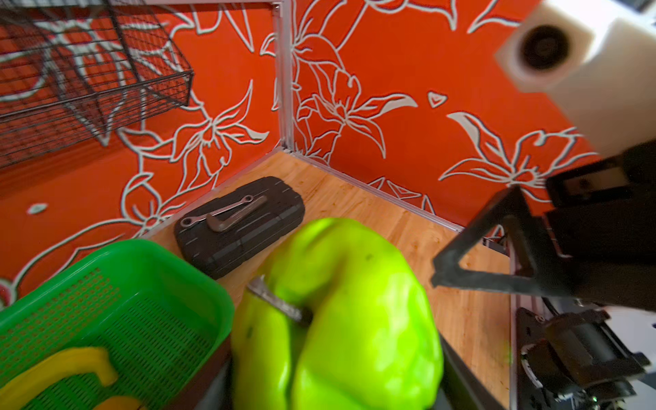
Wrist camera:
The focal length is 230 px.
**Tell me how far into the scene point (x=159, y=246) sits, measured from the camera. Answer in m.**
about 0.369 m

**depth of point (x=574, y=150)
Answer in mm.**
about 458 mm

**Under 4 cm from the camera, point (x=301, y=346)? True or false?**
false

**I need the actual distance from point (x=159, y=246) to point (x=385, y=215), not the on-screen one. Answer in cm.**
about 48.2 cm

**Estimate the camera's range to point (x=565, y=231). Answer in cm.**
about 14.3 cm

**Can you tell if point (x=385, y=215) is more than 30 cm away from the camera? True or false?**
true

